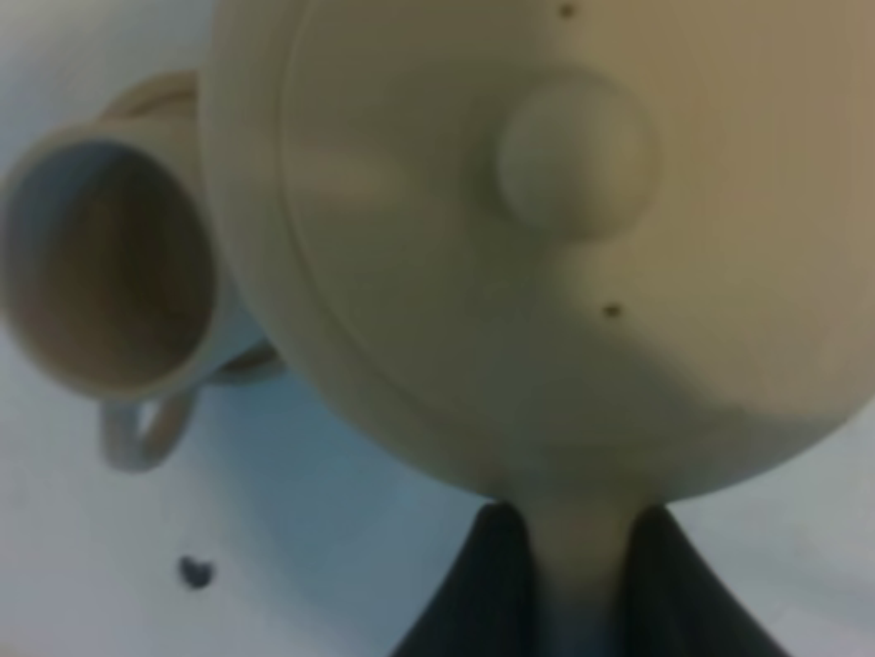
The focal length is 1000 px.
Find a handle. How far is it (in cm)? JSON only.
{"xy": [134, 450], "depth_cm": 26.3}
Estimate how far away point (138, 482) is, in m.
0.267
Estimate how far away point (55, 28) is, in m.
0.246
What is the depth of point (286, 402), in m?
0.254
